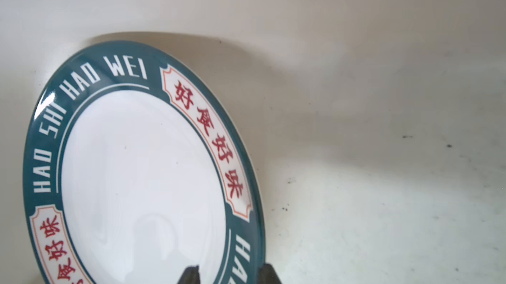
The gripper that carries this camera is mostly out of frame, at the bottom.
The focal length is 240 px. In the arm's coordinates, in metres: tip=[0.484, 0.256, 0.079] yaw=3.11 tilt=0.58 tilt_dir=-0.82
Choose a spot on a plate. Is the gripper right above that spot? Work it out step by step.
Plate: pixel (141, 198)
Spot straight below the gripper: (249, 246)
Error right in the image ~ -0.084 m
Error up in the image ~ 0.008 m
Image right, in the arm's axes = (cos(yaw), sin(yaw)) = (cos(3.11), sin(3.11)) = (-1.000, 0.032)
Image up, in the arm's axes = (-sin(yaw), cos(yaw)) = (-0.032, -1.000)
Move = error right * image right + error up * image up = -0.084 * (-1.000, 0.032) + 0.008 * (-0.032, -1.000) = (0.084, -0.011) m
Target = tip + move = (0.484, 0.256) + (0.084, -0.011) = (0.568, 0.245) m
Length of the move = sqrt(0.084**2 + (-0.011)**2) = 0.085 m
Lined up (within 0.02 m)? 0.085 >= 0.02, so no
